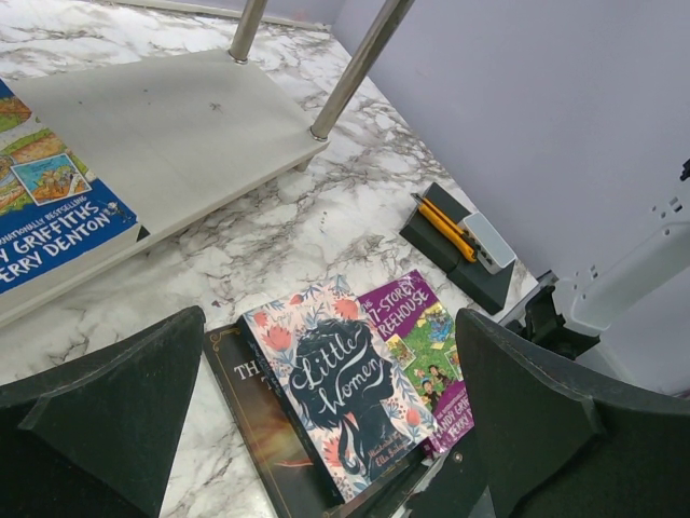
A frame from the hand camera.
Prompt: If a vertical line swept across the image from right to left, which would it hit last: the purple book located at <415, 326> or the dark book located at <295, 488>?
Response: the dark book

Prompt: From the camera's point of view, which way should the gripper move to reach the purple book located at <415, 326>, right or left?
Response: right

